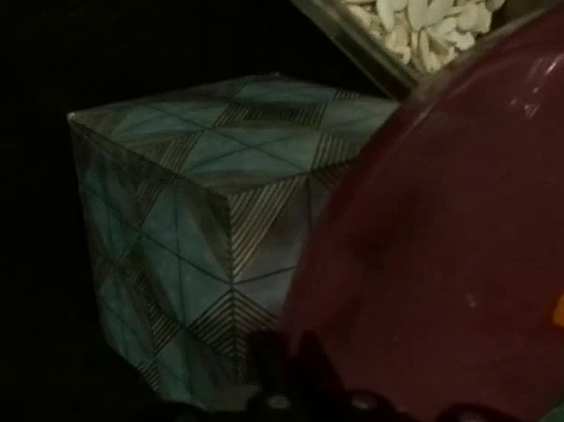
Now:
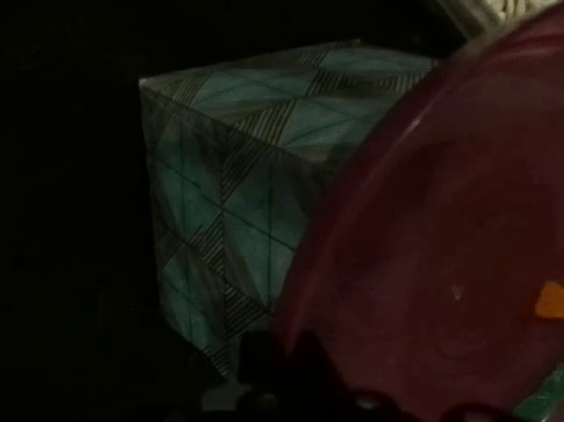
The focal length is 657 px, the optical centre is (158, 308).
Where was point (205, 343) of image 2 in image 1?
[138, 360]
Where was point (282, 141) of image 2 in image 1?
[183, 169]
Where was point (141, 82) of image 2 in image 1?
[69, 116]
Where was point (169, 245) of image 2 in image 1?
[103, 268]
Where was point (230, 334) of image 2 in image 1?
[157, 350]
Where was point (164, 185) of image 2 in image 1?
[94, 212]
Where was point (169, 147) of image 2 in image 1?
[95, 177]
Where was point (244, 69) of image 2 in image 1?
[163, 102]
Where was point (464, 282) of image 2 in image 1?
moved
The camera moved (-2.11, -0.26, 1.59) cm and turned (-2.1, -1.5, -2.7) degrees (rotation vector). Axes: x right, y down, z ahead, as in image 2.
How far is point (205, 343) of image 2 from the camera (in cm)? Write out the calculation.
In image 1: (138, 360)
Lens distortion: small
Corrected for the turn = (138, 360) rotated by (2.1, 1.5, 2.7) degrees = (153, 335)
Disparity in x = 153 − 205 = -52 px
Pixels from centre = 153 − 158 = -5 px
Depth = (focal length × move right − pixels from centre × move ahead) / disparity = (657 × (-2.11) − (-5) × 1.59) / (-52) = (-1386.27 − (-7.95)) / (-52) = -1378.32 / (-52) = 26.5 cm
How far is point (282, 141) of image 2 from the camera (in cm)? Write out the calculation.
In image 1: (183, 169)
Lens distortion: small
Corrected for the turn = (183, 169) rotated by (2.1, 1.5, 2.7) degrees = (208, 145)
Disparity in x = 208 − 282 = -74 px
Pixels from centre = 208 − 158 = 50 px
Depth = (focal length × move right − pixels from centre × move ahead) / disparity = (657 × (-2.11) − 50 × 1.59) / (-74) = (-1386.27 − 79.5) / (-74) = -1465.77 / (-74) = 19.8 cm
